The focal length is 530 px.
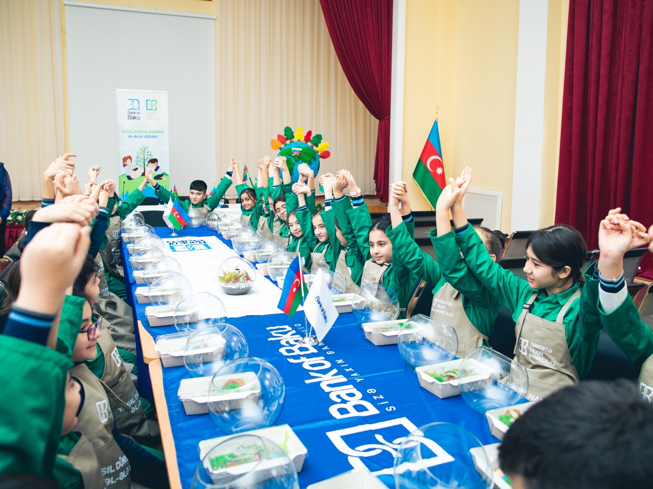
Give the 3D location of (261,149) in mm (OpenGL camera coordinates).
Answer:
(-1148, 1680, -9398)

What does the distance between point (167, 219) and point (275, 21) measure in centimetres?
532

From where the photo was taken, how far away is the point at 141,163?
853cm

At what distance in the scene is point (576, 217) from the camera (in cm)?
541

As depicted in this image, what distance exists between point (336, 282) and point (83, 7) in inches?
302

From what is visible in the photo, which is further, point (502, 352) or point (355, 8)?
point (355, 8)

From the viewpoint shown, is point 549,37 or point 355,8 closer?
point 549,37

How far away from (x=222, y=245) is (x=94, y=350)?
3.08 m

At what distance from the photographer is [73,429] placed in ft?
4.51

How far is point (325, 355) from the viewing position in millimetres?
2026

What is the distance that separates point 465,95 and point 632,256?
4336mm

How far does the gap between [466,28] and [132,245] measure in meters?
5.24

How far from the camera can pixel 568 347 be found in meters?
1.97

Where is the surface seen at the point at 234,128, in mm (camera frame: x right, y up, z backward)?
(-1580, 2002, -9232)

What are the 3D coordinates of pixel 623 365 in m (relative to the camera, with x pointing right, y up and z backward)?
(1.06, -0.43, -1.89)

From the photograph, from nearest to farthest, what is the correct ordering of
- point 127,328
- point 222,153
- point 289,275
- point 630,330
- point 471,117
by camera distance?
point 630,330, point 289,275, point 127,328, point 471,117, point 222,153

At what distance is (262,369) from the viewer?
4.87 ft

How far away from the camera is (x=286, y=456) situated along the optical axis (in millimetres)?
1099

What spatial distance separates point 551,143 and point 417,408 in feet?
16.2

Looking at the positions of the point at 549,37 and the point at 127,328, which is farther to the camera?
the point at 549,37

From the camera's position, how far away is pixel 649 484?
2.04 ft

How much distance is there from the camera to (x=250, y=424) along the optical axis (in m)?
1.42

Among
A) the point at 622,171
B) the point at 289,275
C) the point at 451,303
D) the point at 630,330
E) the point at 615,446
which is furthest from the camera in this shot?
the point at 622,171
